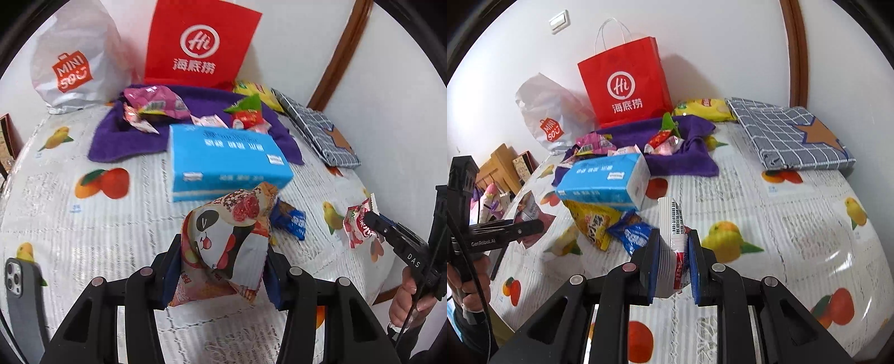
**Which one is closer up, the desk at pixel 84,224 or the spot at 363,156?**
desk at pixel 84,224

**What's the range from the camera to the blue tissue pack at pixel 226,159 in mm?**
185

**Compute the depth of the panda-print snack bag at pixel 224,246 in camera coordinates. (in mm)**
81

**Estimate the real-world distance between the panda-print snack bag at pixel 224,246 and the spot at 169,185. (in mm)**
153

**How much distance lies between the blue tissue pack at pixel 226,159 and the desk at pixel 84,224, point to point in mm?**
182

